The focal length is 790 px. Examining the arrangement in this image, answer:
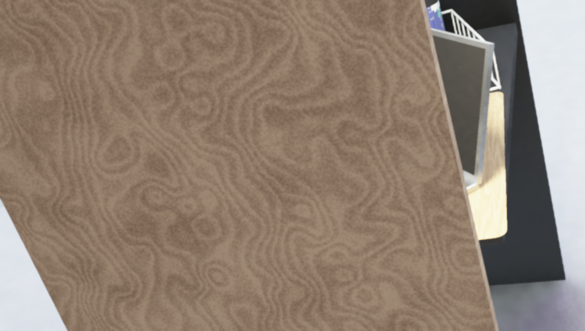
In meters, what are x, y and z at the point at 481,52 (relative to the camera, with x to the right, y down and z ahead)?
(0.274, -0.163, 1.141)

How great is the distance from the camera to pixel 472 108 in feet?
3.86

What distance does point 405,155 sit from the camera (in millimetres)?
779

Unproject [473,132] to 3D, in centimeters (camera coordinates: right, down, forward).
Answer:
(27.1, -5.0, 118.1)

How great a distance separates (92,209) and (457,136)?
582 mm

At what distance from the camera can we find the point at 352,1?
71.8 cm

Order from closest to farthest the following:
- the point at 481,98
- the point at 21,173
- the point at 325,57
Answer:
the point at 325,57, the point at 21,173, the point at 481,98

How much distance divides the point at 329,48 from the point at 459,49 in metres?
0.50

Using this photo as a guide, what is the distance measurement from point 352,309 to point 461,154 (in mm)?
419

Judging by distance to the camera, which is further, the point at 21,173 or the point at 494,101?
the point at 494,101

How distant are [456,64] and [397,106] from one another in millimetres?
483

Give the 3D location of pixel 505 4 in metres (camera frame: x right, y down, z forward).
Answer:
(0.487, -0.368, 1.805)

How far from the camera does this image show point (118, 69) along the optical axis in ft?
2.69

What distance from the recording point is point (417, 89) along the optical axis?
74.2cm

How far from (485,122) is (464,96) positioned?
58 mm

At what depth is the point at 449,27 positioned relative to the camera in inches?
73.40

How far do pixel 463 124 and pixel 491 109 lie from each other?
25.5cm

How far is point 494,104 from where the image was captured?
1.45 metres

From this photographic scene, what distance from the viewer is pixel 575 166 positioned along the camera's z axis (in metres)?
2.62

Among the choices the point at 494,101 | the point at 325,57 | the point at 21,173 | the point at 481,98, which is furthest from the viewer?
the point at 494,101

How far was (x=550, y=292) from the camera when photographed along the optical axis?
208.1 cm

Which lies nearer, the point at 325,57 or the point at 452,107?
the point at 325,57
